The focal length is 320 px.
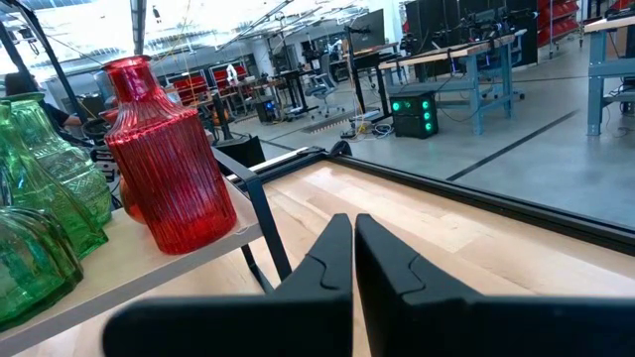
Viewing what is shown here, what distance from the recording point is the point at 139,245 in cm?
25.2

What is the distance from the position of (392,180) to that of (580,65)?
502.8 cm

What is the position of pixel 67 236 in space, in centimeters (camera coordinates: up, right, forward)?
(-4.5, -18.4, 23.7)

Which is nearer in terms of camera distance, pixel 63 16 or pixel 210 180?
pixel 210 180

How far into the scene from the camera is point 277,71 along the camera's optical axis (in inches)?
200.71

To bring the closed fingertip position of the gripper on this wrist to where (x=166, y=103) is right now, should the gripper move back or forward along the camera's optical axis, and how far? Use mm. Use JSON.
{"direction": "forward", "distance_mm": 89}

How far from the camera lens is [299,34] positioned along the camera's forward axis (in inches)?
201.91

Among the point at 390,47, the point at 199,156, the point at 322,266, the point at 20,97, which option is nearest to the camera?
the point at 322,266

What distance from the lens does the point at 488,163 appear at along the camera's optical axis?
99.23 inches

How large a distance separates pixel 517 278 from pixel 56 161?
44.5 cm

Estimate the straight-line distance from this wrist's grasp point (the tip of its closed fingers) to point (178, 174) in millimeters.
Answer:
135

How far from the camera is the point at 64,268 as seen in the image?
216mm

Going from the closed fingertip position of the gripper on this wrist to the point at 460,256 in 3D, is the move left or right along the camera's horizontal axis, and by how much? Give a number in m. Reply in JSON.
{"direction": "right", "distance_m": 0.163}

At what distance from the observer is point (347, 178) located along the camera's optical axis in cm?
68.2

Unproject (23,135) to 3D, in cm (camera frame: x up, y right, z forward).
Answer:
(3.1, -21.9, 23.9)

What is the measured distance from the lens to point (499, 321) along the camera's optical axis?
0.117ft

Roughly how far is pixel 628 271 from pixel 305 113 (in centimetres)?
549.1

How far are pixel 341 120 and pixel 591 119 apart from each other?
3.06 m

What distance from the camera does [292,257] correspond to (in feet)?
1.50

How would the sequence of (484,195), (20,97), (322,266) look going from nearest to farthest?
(322,266) < (20,97) < (484,195)

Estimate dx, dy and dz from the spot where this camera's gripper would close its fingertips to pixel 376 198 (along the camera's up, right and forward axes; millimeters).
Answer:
(-21, 97, 460)

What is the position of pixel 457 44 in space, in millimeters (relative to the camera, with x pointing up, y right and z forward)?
(1402, 1502, 3383)

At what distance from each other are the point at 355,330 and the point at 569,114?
3.70 meters

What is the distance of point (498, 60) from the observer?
11.122 ft

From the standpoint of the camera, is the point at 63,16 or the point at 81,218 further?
the point at 63,16

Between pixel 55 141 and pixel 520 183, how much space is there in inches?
96.31

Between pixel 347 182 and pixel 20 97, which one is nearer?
pixel 20 97
